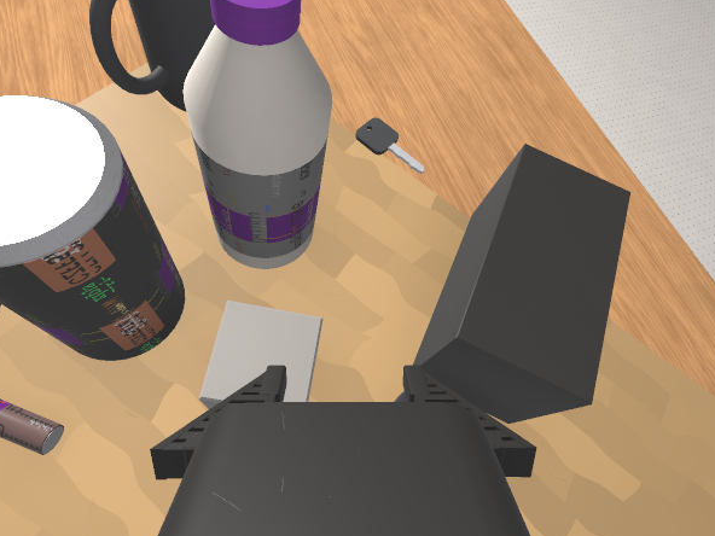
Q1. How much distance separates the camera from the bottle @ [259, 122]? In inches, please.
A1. Around 6.5 in

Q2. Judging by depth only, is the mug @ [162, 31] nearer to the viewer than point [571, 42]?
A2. Yes

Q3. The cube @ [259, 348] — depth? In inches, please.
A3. Around 7.9 in

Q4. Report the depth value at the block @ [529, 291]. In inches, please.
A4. Around 8.0 in

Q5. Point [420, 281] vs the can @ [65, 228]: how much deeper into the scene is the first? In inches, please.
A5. Around 5.9 in

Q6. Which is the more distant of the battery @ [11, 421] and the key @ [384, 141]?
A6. The key

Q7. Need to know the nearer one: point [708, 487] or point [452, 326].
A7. Point [452, 326]

